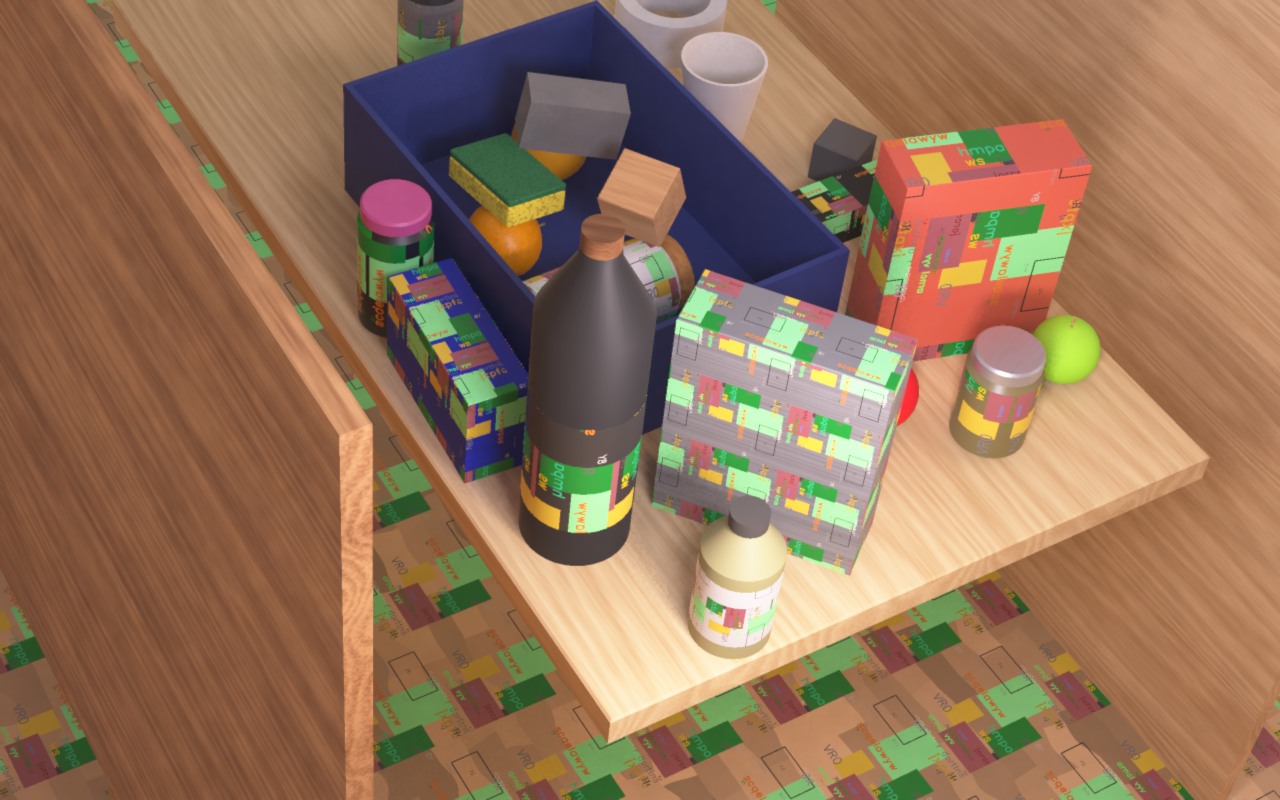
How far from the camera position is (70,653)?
230.8 centimetres

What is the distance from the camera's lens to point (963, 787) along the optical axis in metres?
2.459

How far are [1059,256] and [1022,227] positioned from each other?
0.191 ft

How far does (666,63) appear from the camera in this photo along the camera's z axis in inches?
84.76

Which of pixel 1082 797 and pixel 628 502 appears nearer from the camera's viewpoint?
pixel 628 502

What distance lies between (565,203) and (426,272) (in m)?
0.243

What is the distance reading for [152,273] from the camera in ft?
4.826

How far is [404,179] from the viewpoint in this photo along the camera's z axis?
187.1 centimetres

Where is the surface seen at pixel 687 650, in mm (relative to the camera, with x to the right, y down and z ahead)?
(36, 188, 1673)

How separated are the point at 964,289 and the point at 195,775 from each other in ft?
2.554

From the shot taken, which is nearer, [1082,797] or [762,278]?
[762,278]

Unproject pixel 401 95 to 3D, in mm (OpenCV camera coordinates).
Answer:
(-209, -267, 1950)

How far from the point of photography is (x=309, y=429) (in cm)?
127.0

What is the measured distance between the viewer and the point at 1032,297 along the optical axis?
1887 millimetres

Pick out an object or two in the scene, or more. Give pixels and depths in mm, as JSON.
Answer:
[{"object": "bottle", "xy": [737, 581], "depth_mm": 1604}]

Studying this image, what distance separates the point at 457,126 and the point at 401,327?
0.291 meters

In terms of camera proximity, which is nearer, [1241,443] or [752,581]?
[752,581]

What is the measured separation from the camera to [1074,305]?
2367 millimetres
